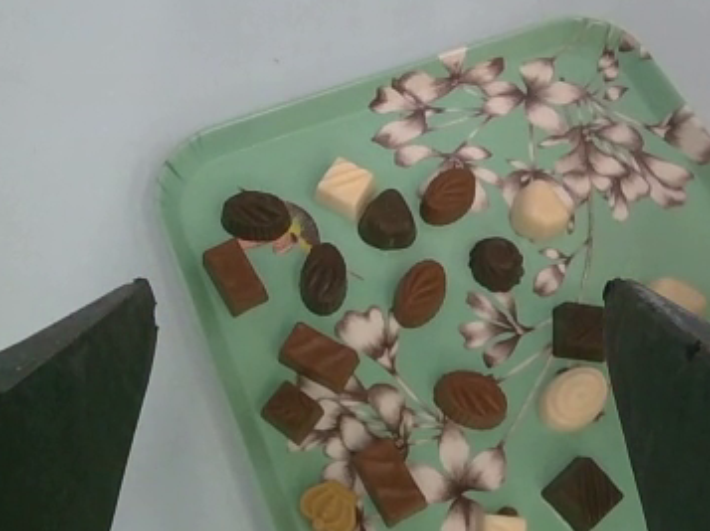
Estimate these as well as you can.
the chocolate near (581, 494) forward separation from the jaw tips along the gripper's pointing direction: 4.1 cm.
the green floral tray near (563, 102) forward separation from the jaw tips along the gripper's pointing direction: 26.7 cm.
the green floral tray sideways distance from gripper: 11.0 cm right.
fingertip-to-chocolate near (581, 494) lateral offset: 9.1 cm right.
